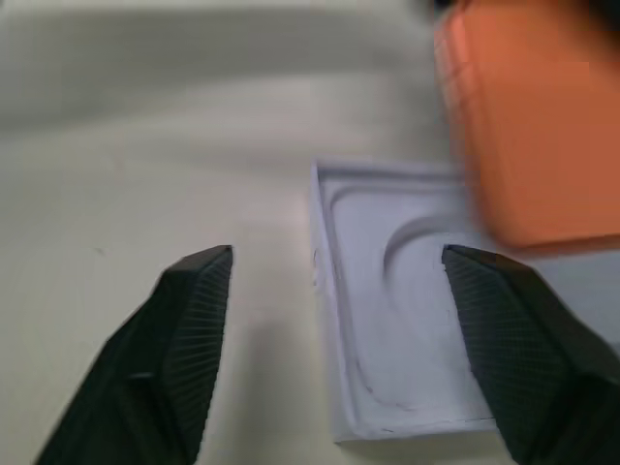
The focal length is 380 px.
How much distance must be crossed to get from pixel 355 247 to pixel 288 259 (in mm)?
27

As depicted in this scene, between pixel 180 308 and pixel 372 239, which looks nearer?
pixel 180 308

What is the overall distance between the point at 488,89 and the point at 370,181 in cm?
7.3

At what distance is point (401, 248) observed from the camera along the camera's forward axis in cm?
15.2

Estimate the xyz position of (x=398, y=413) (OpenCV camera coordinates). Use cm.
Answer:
(2.9, 5.6, 11.8)

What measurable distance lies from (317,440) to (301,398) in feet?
0.041

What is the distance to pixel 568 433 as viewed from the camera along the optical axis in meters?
0.061

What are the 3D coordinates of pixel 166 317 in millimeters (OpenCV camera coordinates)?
(-24, 15, 66)

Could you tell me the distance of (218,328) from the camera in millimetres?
86

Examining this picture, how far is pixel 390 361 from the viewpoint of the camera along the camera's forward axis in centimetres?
12.6

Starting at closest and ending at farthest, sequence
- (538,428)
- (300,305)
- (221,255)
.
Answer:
(538,428), (221,255), (300,305)

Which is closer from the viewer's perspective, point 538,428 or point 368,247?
point 538,428

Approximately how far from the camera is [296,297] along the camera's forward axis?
0.443 feet

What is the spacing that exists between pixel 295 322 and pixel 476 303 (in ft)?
0.211

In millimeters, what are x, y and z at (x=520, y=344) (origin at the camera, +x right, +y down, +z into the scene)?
(38, 20, 67)

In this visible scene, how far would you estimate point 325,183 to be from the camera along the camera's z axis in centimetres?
16.3

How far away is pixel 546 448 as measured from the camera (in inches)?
2.49

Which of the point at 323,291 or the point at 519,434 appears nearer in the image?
the point at 519,434

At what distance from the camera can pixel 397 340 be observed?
0.130 m

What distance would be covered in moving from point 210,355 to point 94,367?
2.4cm

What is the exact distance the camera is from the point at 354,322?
0.133m

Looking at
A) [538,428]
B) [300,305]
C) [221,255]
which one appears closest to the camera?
[538,428]
